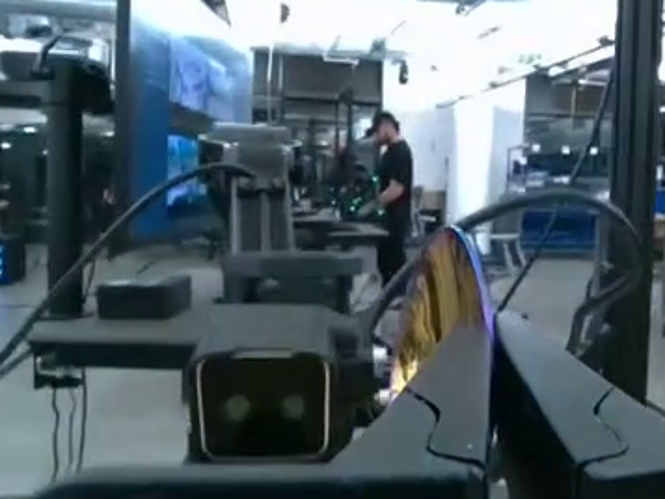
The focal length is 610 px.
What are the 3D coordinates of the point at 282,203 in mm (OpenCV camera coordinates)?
(-33, -32, 426)

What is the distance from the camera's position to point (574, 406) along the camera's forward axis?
0.218ft

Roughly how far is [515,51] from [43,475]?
4.445 meters

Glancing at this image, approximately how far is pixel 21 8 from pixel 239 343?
19.386 feet

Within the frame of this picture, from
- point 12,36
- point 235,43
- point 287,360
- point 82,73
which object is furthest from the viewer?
point 12,36

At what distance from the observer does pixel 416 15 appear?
16.631 feet

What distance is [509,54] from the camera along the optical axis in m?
5.012

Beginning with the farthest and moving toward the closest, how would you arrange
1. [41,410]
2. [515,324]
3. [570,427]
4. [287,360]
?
[41,410] → [287,360] → [515,324] → [570,427]

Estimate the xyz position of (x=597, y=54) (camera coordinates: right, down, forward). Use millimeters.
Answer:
(2237, -1651, 4778)

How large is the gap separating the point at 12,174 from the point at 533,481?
20.476 ft

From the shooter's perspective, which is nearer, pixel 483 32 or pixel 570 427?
pixel 570 427

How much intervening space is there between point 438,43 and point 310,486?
551.0 cm

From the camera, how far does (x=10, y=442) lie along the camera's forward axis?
9.470 ft

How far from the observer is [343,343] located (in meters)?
0.219

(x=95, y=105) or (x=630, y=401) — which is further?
(x=95, y=105)

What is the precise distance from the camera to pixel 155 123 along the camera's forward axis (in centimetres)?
93.7

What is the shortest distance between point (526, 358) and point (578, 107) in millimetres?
5438

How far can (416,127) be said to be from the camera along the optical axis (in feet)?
17.669

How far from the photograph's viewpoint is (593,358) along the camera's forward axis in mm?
551

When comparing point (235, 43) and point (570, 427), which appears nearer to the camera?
point (570, 427)

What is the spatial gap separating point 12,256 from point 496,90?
14.490ft

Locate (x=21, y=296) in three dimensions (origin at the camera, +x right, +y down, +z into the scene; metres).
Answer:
(-2.505, 0.382, 5.380)

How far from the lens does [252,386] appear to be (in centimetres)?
20.8
